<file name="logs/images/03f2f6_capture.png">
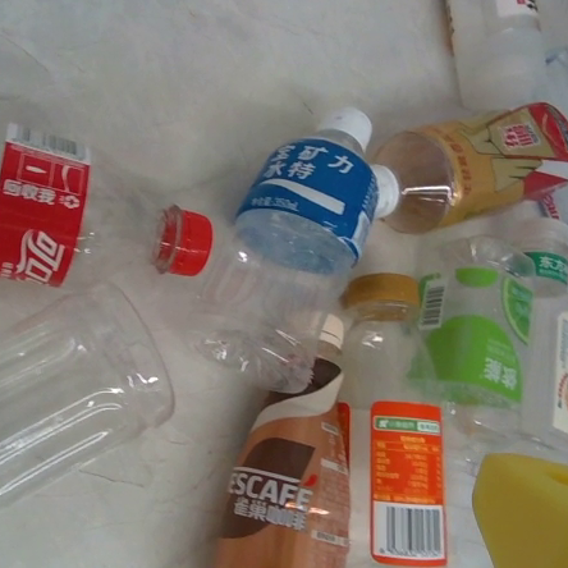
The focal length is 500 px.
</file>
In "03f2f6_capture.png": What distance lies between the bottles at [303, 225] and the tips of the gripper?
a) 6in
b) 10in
a
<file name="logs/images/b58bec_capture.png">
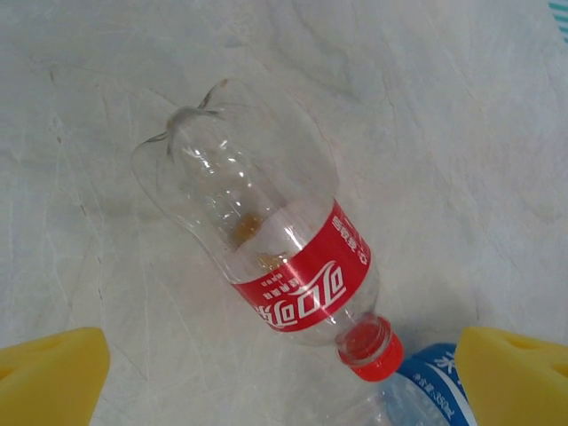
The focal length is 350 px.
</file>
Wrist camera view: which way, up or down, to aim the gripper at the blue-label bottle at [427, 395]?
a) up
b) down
b
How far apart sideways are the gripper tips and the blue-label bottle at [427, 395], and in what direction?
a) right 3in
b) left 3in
a
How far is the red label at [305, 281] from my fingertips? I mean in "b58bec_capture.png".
2in
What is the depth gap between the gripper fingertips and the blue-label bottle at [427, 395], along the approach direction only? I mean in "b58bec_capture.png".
2in
